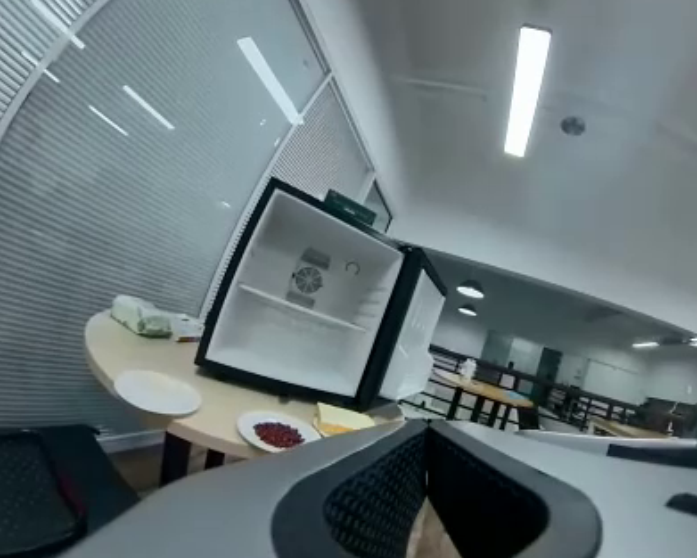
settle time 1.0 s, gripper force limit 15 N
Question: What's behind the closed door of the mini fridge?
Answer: The door is open, not closed.

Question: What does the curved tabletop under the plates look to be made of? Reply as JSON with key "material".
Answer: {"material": "wood or wood laminate"}

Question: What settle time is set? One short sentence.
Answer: The settle time is set to 1.0 s.

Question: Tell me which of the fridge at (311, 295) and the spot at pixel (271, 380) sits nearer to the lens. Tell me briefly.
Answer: The spot at pixel (271, 380), I think.

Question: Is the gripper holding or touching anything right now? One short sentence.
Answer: The gripper doesn't appear to be holding or touching anything.

